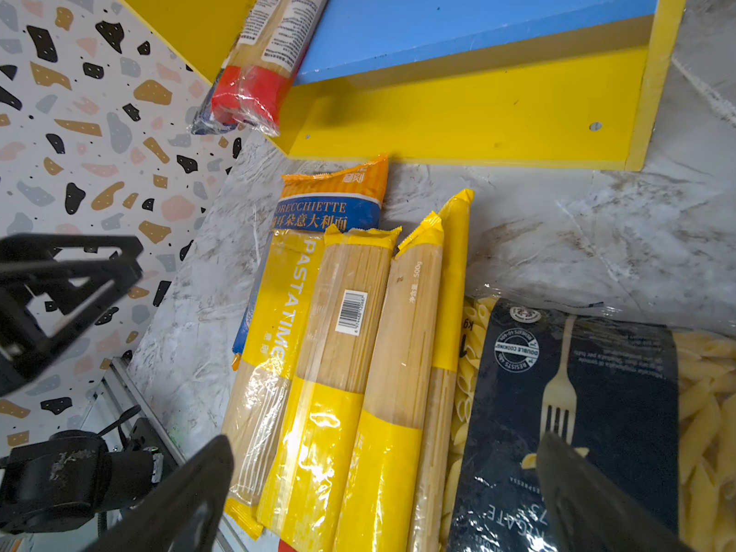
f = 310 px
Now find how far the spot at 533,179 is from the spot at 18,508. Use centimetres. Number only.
60.5

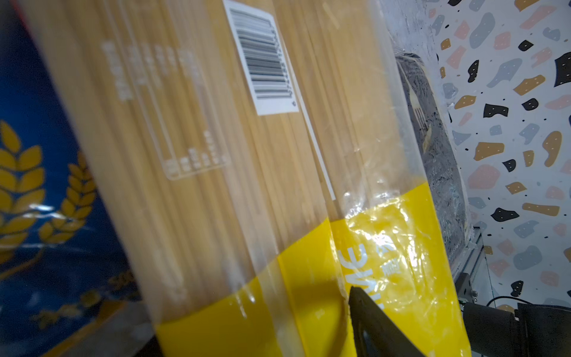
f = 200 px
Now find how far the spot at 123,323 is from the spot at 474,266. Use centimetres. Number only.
62.6

